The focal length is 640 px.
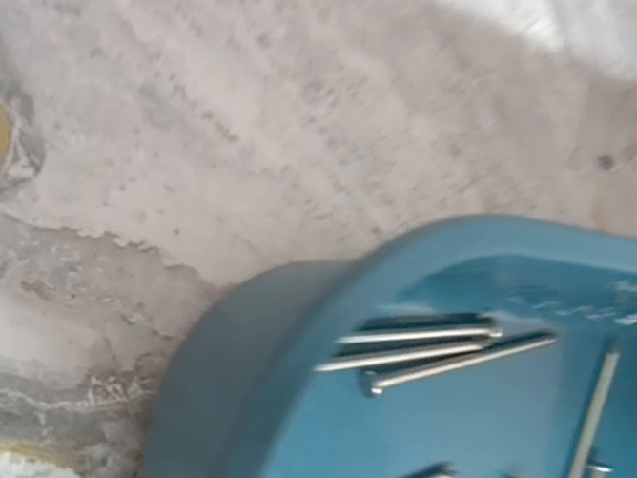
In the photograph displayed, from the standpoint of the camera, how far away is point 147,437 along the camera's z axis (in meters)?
0.138

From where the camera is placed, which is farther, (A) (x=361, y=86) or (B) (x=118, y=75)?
(A) (x=361, y=86)

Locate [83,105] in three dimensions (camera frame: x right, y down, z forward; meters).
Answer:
(-0.048, -0.025, 0.130)

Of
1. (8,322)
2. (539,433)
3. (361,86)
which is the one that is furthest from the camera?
(539,433)

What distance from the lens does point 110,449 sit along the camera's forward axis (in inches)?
5.31

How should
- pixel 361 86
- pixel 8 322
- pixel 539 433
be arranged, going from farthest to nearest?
pixel 539 433
pixel 361 86
pixel 8 322

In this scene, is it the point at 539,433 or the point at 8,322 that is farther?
the point at 539,433

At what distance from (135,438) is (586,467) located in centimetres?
15.3

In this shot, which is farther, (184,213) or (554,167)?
(554,167)

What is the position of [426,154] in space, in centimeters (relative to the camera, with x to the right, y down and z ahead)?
(2.8, -2.0, 17.7)

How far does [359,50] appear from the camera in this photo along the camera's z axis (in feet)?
0.538

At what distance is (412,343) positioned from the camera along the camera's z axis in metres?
0.173

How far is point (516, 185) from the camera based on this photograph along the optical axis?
195 millimetres

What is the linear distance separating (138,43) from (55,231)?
0.132ft

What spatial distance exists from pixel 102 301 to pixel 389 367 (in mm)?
77

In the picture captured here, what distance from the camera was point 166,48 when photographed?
139 millimetres

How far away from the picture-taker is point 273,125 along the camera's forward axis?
0.500ft

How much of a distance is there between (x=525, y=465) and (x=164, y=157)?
0.142m

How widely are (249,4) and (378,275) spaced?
0.084 metres

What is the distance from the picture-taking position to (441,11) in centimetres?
17.7

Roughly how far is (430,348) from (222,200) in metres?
0.070

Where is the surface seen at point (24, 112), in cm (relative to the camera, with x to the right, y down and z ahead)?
(-5.8, -2.3, 12.4)

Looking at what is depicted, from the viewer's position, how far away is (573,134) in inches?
8.11
